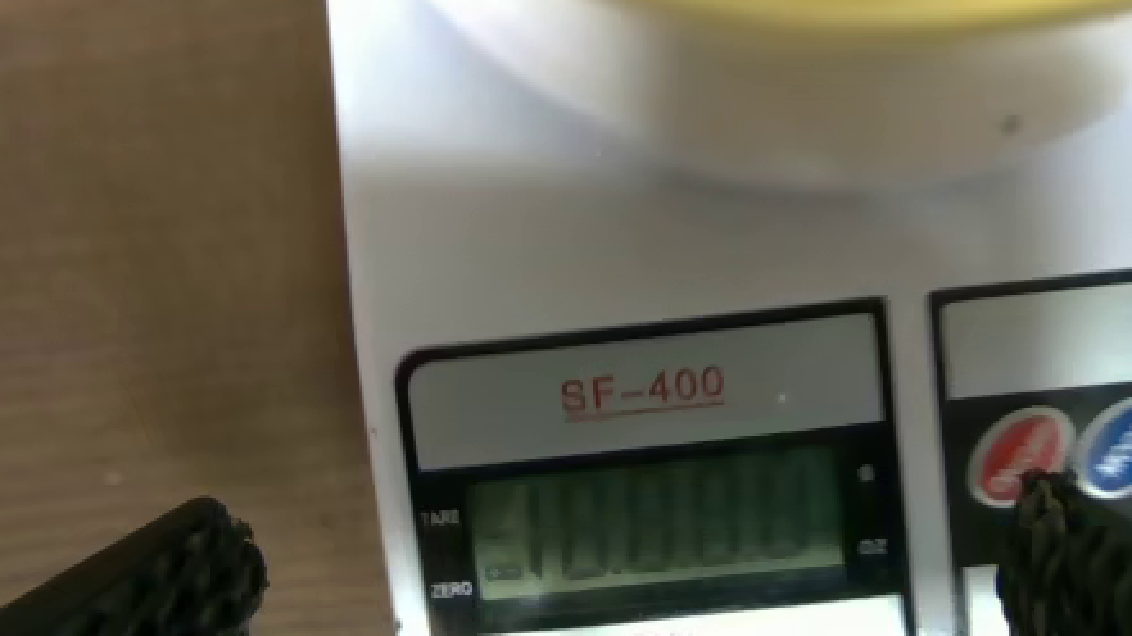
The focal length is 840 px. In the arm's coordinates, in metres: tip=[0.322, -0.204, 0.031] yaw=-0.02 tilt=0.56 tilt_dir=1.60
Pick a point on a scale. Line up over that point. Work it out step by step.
Scale: at (727, 388)
Where the gripper would land: (623, 506)
Offset right in the picture ≈ 0.014 m
Offset up in the picture ≈ 0.017 m
Picture right, in the arm's axes = (cos(yaw), sin(yaw)) = (cos(-0.02), sin(-0.02)) = (1.000, -0.020)
Picture up, in the arm's axes = (-sin(yaw), cos(yaw)) = (0.020, 1.000)
Move = offset right × picture right + offset up × picture up = 0.014 × (1.000, -0.020) + 0.017 × (0.020, 1.000) = (0.014, 0.017) m
Target = tip + move = (0.322, -0.204) + (0.014, 0.017) = (0.336, -0.187) m
Distance to move = √(0.014² + 0.017²) = 0.022 m
Lined up to begin with (within 0.02 m)? 0.022 ≥ 0.02, so no
